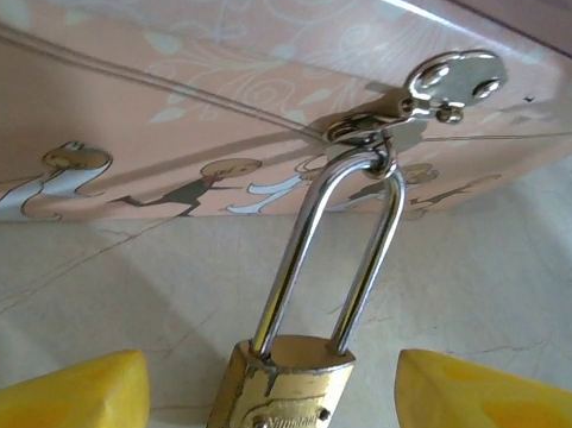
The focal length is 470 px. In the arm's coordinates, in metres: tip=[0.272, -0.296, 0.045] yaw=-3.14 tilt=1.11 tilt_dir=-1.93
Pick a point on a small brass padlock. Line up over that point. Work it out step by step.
Small brass padlock: at (277, 404)
Going straight down, the gripper lands at: (261, 379)
Gap right in the image ≈ 0.007 m
Gap up in the image ≈ -0.004 m
Image right, in the arm's axes = (cos(yaw), sin(yaw)) = (cos(-3.14), sin(-3.14)) = (-1.000, -0.002)
Image up, in the arm's axes = (-sin(yaw), cos(yaw)) = (0.002, -1.000)
Move = gap right × image right + gap up × image up = 0.007 × (-1.000, -0.002) + (-0.004) × (0.002, -1.000) = (-0.007, 0.004) m
New position = tip + move = (0.272, -0.296) + (-0.007, 0.004) = (0.265, -0.292) m
Length of the move = √((-0.007)² + 0.004²) = 0.008 m
Lined up to begin with (within 0.02 m)? 0.008 < 0.02, so yes
